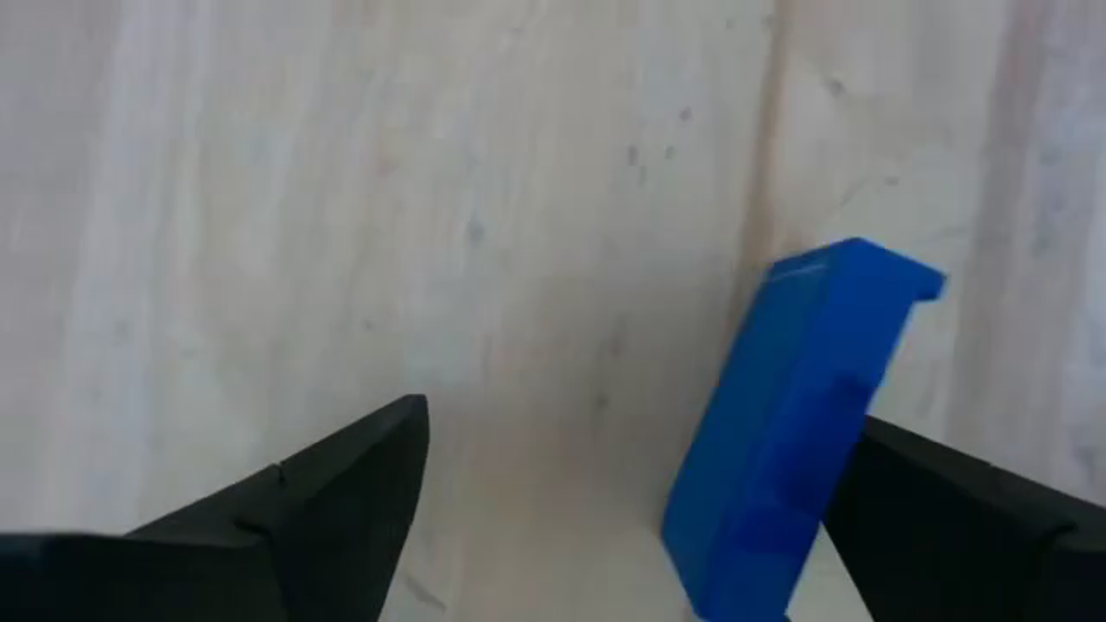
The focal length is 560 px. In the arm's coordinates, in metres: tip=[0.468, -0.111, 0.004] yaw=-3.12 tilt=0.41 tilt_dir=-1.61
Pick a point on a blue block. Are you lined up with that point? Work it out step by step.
Blue block: at (781, 425)
Where the gripper would land: (604, 411)
Gap right in the picture ≈ 0.026 m
Gap up in the picture ≈ -0.001 m
Picture right, in the arm's axes = (cos(yaw), sin(yaw)) = (cos(-3.12), sin(-3.12)) = (-1.000, -0.022)
Picture up, in the arm's axes = (-sin(yaw), cos(yaw)) = (0.022, -1.000)
Move = gap right * picture right + gap up * picture up = 0.026 * (-1.000, -0.022) + (-0.001) * (0.022, -1.000) = (-0.026, 0.000) m
New position = tip + move = (0.468, -0.111) + (-0.026, 0.000) = (0.442, -0.111) m
Distance to move = sqrt((-0.026)^2 + 0.000^2) = 0.026 m
Lined up (within 0.02 m)? 0.026 >= 0.02, so no
